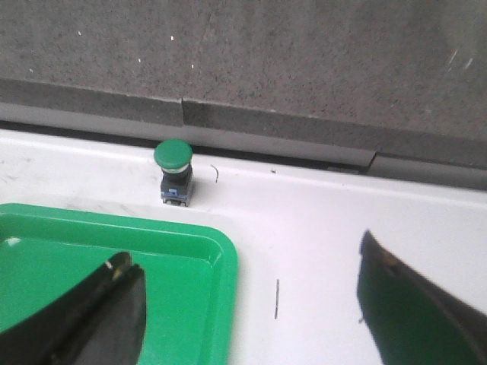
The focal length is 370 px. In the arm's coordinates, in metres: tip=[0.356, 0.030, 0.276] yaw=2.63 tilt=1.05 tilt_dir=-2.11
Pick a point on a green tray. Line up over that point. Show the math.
Green tray: at (51, 247)
Where the gripper would land: below the picture
Gap right in the picture ≈ -0.187 m
Gap up in the picture ≈ 0.137 m
Picture right, in the arm's axes = (cos(yaw), sin(yaw)) = (cos(2.63), sin(2.63)) = (-0.872, 0.490)
Picture up, in the arm's axes = (-sin(yaw), cos(yaw)) = (-0.490, -0.872)
Move = gap right × picture right + gap up × picture up = -0.187 × (-0.872, 0.490) + 0.137 × (-0.490, -0.872) = (0.096, -0.211) m
Goal = tip + move = (0.356, 0.030) + (0.096, -0.211) = (0.452, -0.181) m
Length of the move = √(0.096² + (-0.211)²) = 0.232 m
Already lined up (within 0.02 m)? 0.232 ≥ 0.02, so no
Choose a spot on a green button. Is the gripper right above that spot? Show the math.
Green button: at (173, 153)
Where the gripper would land: below the picture
Gap right in the picture ≈ -0.065 m
Gap up in the picture ≈ 0.204 m
Picture right, in the arm's axes = (cos(yaw), sin(yaw)) = (cos(2.63), sin(2.63)) = (-0.872, 0.490)
Picture up, in the arm's axes = (-sin(yaw), cos(yaw)) = (-0.490, -0.872)
Move = gap right × picture right + gap up × picture up = -0.065 × (-0.872, 0.490) + 0.204 × (-0.490, -0.872) = (-0.043, -0.210) m
Goal = tip + move = (0.356, 0.030) + (-0.043, -0.210) = (0.313, -0.180) m
Length of the move = √((-0.043)² + (-0.210)²) = 0.214 m
Lined up (within 0.02 m)? 0.214 ≥ 0.02, so no
